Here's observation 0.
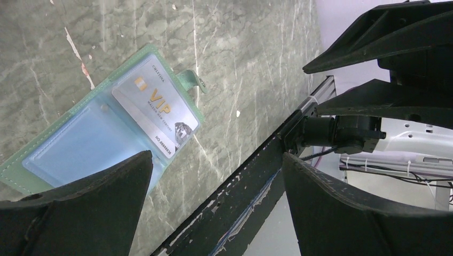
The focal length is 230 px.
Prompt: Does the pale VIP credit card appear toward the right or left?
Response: Left

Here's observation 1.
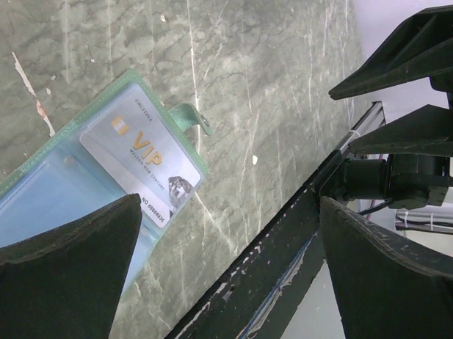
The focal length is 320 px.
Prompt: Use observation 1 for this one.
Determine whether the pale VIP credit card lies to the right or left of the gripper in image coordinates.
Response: Left

